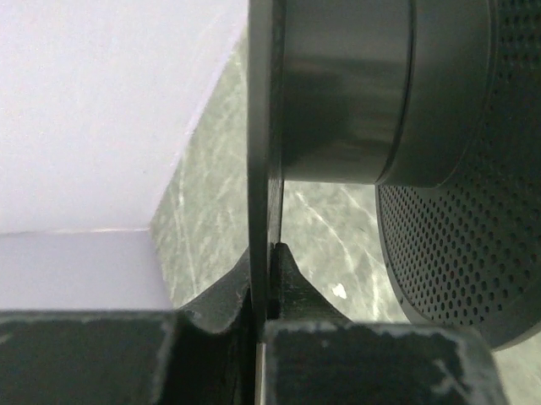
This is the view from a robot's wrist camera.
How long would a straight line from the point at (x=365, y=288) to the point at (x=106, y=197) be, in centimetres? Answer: roughly 41.5 centimetres
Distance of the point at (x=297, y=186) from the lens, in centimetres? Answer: roughly 31.5 centimetres
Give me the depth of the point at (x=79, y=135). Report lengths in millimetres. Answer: roughly 426 millimetres
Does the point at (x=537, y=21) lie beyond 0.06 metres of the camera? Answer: yes
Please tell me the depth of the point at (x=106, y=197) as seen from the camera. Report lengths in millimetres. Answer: roughly 535 millimetres
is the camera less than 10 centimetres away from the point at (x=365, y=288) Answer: no
